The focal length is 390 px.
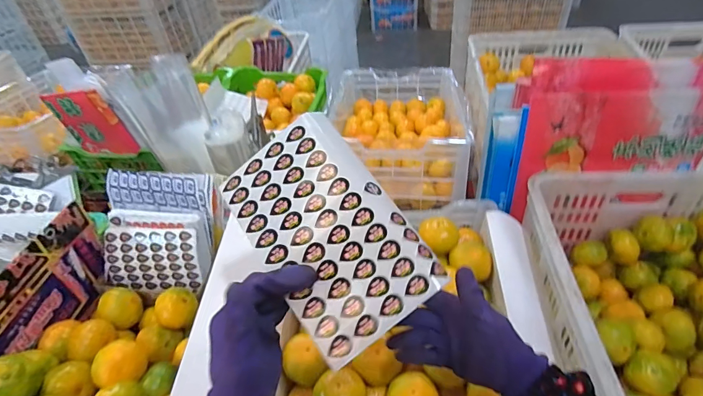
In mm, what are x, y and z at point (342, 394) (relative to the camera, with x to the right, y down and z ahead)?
(-11, 248, 489)

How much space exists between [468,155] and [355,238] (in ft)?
1.731

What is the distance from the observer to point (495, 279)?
0.589 meters

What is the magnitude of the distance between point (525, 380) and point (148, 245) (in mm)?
646

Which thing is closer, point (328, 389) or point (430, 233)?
point (328, 389)

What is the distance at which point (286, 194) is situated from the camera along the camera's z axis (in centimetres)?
38.7

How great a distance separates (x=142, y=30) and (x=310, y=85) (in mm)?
1661

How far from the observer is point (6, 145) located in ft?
3.552

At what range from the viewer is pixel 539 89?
636mm

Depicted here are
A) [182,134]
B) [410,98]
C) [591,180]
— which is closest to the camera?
[591,180]

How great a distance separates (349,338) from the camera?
33.3 centimetres

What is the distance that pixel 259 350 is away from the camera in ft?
1.013

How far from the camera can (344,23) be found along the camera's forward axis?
2408mm

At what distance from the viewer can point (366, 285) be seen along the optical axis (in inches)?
13.58

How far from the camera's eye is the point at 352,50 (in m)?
2.626

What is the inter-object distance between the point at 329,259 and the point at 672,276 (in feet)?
2.327

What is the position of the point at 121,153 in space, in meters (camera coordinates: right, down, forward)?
(-0.574, -0.111, 1.002)

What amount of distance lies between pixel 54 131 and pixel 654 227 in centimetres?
143.6

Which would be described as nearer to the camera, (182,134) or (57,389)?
(57,389)

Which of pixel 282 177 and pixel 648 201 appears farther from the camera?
pixel 648 201

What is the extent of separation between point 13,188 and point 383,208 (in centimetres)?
81.1

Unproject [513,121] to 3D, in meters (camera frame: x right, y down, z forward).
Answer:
(0.276, -0.129, 0.647)

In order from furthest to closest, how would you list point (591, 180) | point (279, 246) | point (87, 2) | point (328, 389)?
point (87, 2), point (591, 180), point (328, 389), point (279, 246)
